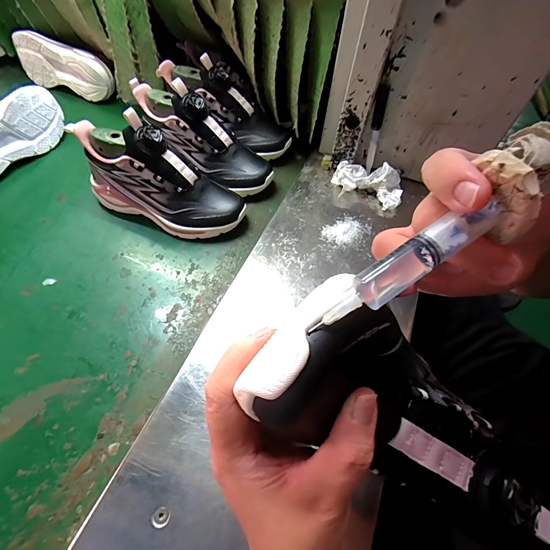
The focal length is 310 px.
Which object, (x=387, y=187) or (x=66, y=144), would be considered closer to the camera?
(x=387, y=187)

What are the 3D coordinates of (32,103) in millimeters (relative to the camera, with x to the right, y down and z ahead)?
(-433, -305, 560)

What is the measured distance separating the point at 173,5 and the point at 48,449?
2.234 feet

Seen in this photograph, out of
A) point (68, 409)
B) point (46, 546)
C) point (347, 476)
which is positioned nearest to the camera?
point (347, 476)

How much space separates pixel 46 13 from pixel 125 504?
0.898 meters

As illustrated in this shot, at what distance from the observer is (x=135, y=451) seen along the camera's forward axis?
0.303m

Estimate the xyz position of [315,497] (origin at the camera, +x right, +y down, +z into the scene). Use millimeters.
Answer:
(19, 103, 146)

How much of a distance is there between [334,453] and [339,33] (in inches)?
20.62

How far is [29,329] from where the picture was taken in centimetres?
40.1

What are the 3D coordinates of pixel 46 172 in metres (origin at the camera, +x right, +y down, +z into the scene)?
(-0.415, -0.186, 0.571)

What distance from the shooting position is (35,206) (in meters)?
0.526

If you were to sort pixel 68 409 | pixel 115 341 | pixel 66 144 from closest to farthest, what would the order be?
1. pixel 68 409
2. pixel 115 341
3. pixel 66 144

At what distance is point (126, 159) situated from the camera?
445mm

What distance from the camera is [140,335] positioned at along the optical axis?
1.327ft

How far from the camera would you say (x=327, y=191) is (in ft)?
1.772

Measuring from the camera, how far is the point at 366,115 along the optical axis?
18.94 inches

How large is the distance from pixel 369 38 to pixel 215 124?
0.251 m

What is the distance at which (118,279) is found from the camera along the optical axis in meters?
0.452

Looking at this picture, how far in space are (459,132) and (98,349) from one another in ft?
1.986

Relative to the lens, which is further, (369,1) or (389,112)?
(389,112)

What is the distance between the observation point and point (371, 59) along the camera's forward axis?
42.1 centimetres

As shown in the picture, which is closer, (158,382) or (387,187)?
(158,382)

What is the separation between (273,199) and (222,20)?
30.4 cm
